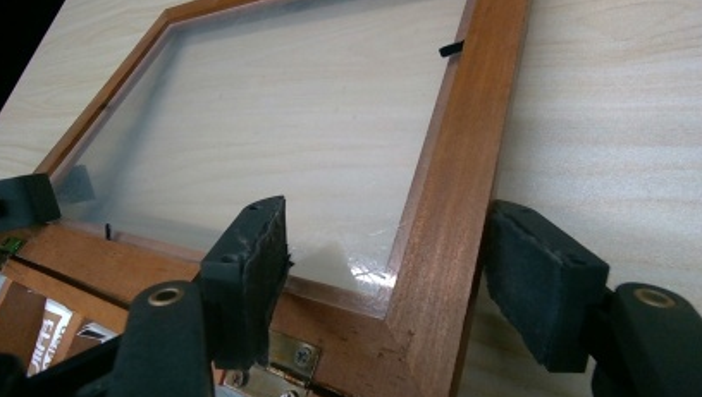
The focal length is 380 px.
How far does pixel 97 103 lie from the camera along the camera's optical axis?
0.782ft

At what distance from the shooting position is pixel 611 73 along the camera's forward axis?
5.04 inches

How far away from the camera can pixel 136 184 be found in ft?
0.780

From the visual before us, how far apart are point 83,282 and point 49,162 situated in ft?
0.394

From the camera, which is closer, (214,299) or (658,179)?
(214,299)

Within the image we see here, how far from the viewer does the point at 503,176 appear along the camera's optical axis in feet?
0.437

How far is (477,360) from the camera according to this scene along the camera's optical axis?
116 millimetres

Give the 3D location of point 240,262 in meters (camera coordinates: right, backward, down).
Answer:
(-0.020, -0.067, 0.011)

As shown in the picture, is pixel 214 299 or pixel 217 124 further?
pixel 217 124

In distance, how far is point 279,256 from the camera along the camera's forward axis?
0.088 meters

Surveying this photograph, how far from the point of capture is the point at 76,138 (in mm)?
227

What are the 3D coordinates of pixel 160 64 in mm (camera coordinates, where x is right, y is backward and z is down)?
(-143, -281, -101)

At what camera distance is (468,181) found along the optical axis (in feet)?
0.301

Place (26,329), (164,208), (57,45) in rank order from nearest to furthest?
(26,329) < (164,208) < (57,45)

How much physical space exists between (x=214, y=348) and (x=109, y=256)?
101 mm

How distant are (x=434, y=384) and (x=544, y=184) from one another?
8.2cm

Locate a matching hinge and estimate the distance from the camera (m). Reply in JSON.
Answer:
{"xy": [276, 358], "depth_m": 0.091}

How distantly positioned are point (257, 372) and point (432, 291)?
47 millimetres
